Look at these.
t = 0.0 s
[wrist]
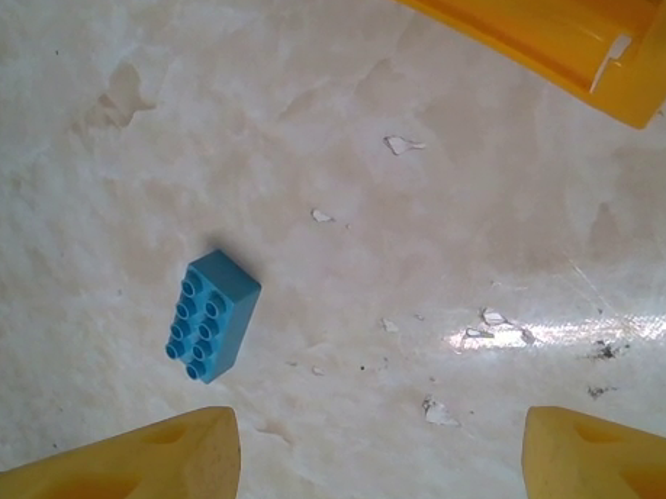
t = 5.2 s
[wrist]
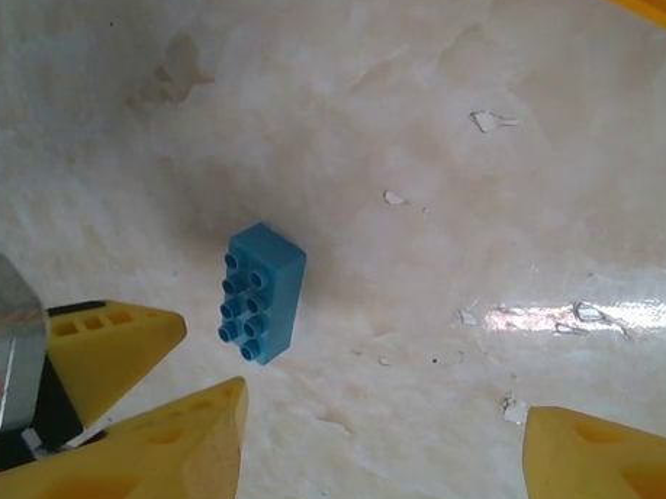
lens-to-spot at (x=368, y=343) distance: 26.3 cm.
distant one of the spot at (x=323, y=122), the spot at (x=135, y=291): The spot at (x=135, y=291).
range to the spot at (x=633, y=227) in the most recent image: 16.5 cm.
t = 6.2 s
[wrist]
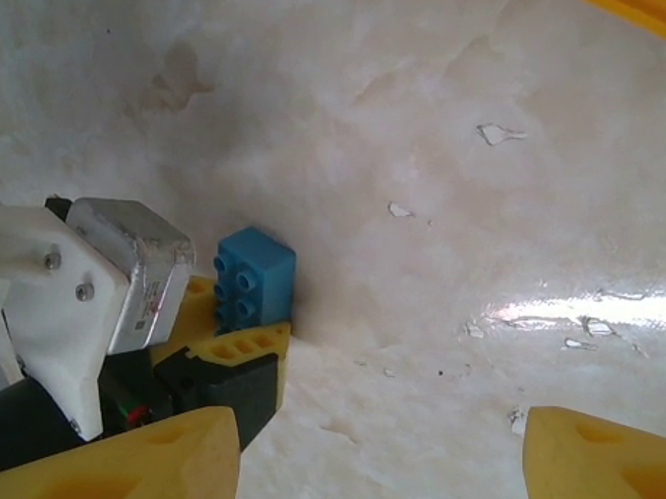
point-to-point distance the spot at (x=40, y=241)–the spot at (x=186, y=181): 12.1 cm.
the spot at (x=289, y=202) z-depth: 25.6 cm.
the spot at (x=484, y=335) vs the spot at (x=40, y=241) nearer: The spot at (x=40, y=241).
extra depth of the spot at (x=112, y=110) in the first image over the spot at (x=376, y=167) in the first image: 8.6 cm.
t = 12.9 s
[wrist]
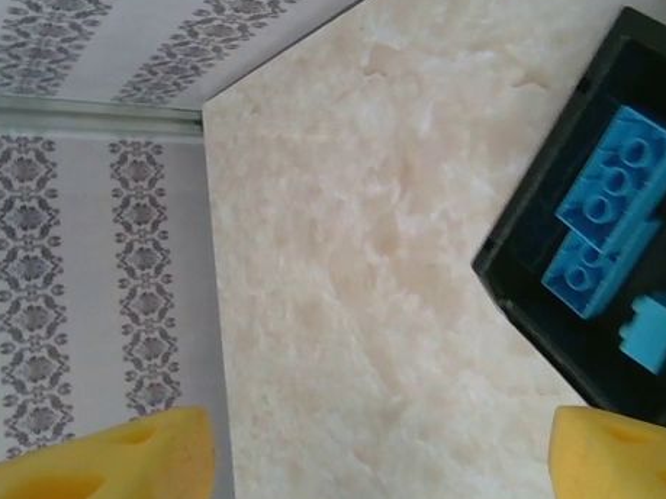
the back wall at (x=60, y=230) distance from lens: 73.2 cm.
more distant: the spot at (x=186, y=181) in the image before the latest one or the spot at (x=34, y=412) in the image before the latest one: The spot at (x=186, y=181) in the image before the latest one.
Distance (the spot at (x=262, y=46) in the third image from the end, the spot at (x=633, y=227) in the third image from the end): 15.9 cm.
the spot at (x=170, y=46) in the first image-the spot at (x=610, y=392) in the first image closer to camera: The spot at (x=610, y=392) in the first image.
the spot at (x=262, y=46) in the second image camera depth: 23.5 cm.
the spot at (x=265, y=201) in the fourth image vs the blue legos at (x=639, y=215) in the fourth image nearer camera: The blue legos at (x=639, y=215) in the fourth image.
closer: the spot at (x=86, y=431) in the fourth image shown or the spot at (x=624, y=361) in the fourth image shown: The spot at (x=624, y=361) in the fourth image shown.
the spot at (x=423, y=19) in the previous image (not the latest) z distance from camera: 17.9 cm.
